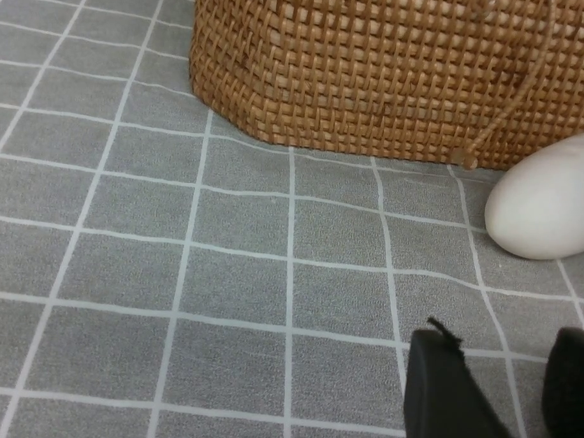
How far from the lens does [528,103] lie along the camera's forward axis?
323 millimetres

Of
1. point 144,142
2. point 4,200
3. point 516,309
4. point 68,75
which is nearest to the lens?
point 4,200

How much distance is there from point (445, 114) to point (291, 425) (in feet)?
0.64

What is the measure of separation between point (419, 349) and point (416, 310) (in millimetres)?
164

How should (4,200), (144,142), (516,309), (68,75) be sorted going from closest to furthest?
(4,200), (516,309), (144,142), (68,75)

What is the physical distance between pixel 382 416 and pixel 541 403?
11.9 centimetres

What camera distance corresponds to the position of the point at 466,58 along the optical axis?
0.30 m

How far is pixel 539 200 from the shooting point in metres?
0.28

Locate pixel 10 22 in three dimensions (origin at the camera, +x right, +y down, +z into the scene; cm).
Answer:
(-17.4, -12.2, 35.6)

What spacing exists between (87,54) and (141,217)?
5.46 inches

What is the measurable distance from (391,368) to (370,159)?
0.449ft

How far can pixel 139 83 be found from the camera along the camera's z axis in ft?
1.11

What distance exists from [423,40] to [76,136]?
0.18 meters

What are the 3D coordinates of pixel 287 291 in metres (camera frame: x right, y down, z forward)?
(-0.002, 0.033, 0.256)

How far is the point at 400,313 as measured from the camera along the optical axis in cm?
26.3

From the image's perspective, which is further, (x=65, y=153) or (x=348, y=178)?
(x=348, y=178)

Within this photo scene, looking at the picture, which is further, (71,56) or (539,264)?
(71,56)

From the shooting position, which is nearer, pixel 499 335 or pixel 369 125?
pixel 499 335

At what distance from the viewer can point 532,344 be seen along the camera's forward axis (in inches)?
10.50

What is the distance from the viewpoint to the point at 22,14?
1.198 feet

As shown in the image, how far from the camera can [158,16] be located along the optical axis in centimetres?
39.8

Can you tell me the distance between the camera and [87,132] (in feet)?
0.98

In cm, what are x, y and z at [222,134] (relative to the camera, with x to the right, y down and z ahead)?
(-3.9, -4.7, 32.4)
